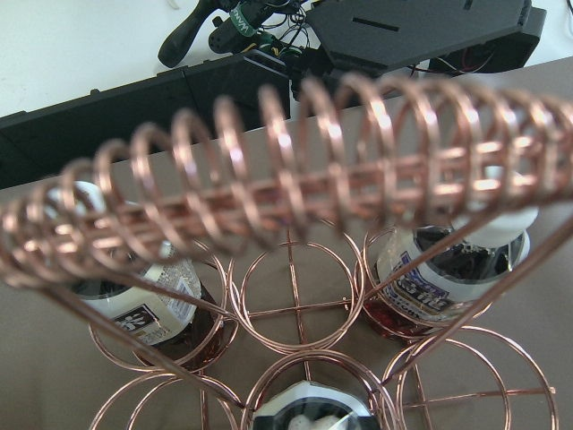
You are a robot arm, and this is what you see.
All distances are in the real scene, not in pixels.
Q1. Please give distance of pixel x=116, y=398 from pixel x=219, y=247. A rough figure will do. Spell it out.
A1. thirty-four centimetres

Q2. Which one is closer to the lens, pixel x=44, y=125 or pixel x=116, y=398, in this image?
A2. pixel x=116, y=398

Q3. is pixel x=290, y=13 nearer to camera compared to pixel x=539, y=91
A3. no

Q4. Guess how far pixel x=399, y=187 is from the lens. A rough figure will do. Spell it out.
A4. seven centimetres

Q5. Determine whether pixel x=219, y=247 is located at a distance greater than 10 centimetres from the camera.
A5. no

